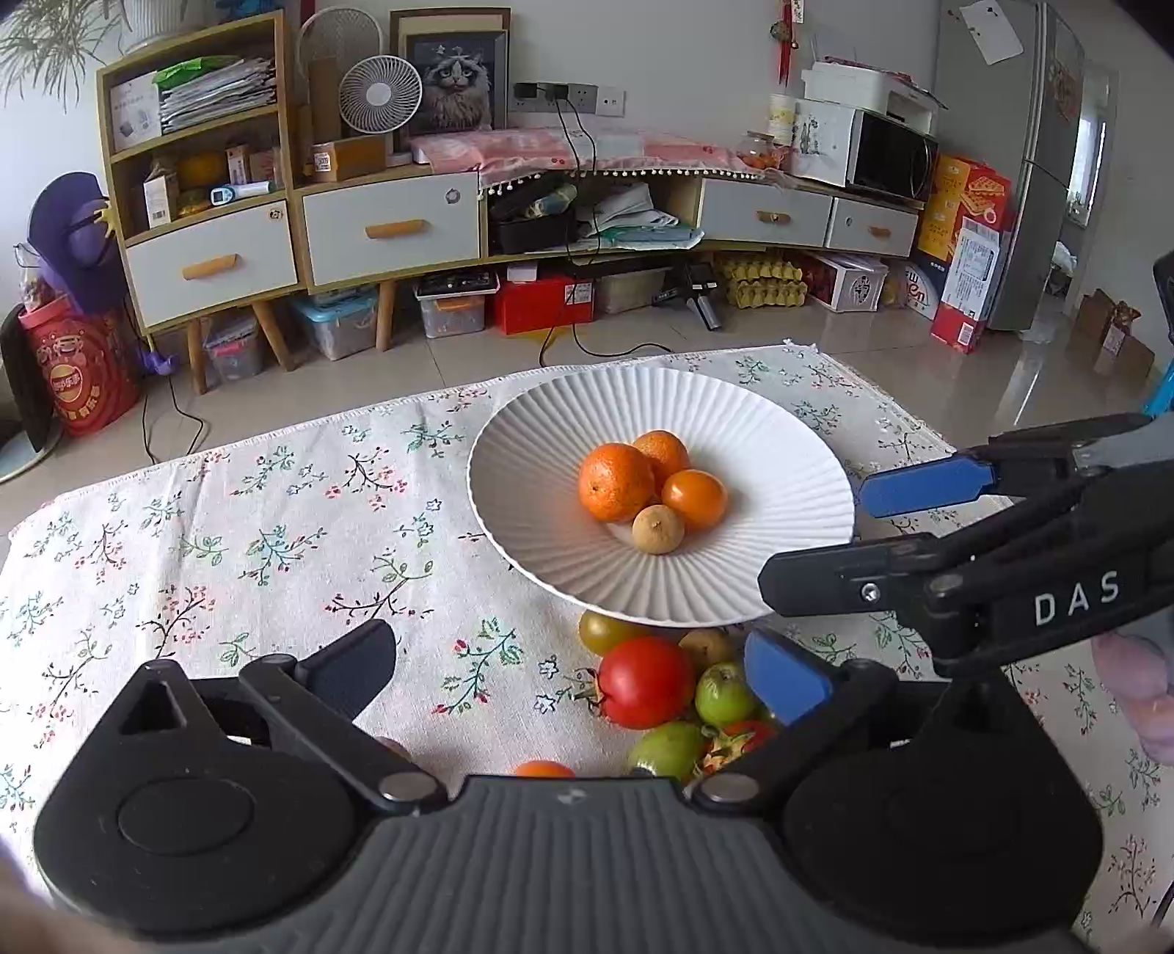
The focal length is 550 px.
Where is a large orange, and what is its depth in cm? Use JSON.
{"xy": [613, 475], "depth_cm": 28.0}
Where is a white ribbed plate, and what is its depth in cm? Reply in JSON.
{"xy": [789, 485], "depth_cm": 30.3}
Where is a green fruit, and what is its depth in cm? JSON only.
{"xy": [670, 750], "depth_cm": 19.0}
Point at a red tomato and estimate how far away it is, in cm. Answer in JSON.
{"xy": [646, 677], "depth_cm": 20.6}
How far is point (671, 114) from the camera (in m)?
1.23
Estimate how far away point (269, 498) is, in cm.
31.2
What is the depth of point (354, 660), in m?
0.11
